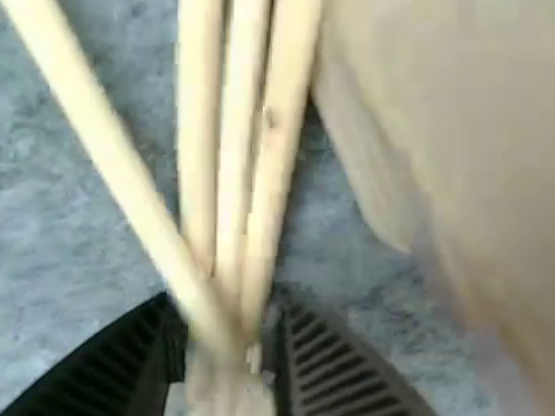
> Tell me how far into the scene the point at (174, 167) sits, measured from the camera. Reply in plain English.
About 0.119m.
> Tell me how far into the scene the point at (98, 30) sits, measured from the camera. Reply in plain English.
About 0.098m.
> Tell me how far into the scene the point at (230, 74) sits, measured from the camera. Reply in plain English.
About 0.104m.
> Tell me how far into the scene the point at (15, 242) sits, measured from the camera. Reply in plain English.
About 0.123m.
> Tell me how far into the scene the point at (360, 199) sits, measured from the camera. Reply in plain English.
About 0.126m.
> Tell me how far into the scene the point at (70, 48) sits, measured from the camera. Reply in plain English.
About 0.094m.
> Estimate the camera's range to the point at (222, 270). Reply in plain English.
0.129m, roughly.
